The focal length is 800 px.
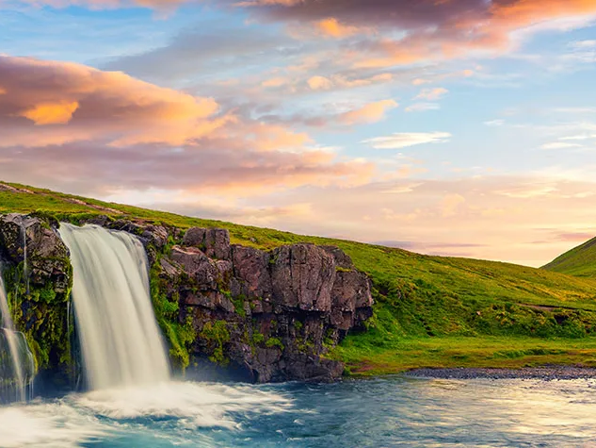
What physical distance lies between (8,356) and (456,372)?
134 feet

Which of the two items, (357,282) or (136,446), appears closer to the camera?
(136,446)

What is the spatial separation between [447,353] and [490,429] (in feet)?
123

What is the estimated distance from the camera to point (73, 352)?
50.8m

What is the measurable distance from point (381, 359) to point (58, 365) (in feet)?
116

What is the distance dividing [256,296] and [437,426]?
23.8 m

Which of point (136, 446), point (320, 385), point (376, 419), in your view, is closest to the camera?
point (136, 446)

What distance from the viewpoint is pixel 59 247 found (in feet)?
161

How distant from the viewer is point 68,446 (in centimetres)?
3542

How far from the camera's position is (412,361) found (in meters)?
76.0

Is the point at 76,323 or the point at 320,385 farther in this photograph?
the point at 320,385

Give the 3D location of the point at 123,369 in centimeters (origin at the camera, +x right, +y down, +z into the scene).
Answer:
(-1189, 980, 5333)

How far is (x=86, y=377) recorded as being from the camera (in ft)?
168

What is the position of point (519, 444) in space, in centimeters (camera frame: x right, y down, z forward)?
(1058, 1061, 3911)

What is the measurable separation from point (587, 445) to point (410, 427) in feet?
30.2

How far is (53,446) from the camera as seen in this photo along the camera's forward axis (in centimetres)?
3513

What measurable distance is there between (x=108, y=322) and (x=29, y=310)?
23.7 ft

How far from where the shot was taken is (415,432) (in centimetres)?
4250

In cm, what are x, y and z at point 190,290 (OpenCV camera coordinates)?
(-831, 508, 6040)

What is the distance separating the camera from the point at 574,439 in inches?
1600

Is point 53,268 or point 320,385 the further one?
point 320,385

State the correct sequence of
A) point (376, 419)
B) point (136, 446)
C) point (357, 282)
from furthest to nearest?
point (357, 282), point (376, 419), point (136, 446)

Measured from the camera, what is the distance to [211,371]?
200 ft
